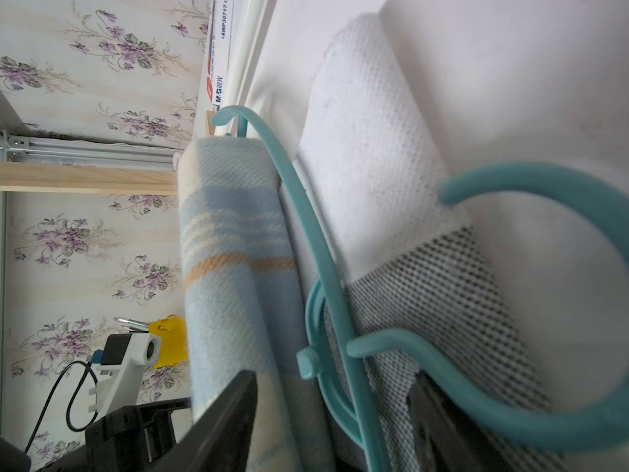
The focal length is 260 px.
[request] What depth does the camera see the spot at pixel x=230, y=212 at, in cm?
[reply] 14.9 centimeters
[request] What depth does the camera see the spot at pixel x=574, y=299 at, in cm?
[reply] 6.0 centimeters
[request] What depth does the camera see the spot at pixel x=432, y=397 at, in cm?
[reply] 7.4 centimeters
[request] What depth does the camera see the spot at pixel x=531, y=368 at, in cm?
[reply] 6.3 centimeters
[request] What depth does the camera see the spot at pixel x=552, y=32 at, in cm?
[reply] 5.7 centimeters
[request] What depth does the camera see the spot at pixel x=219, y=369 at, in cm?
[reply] 11.9 centimeters
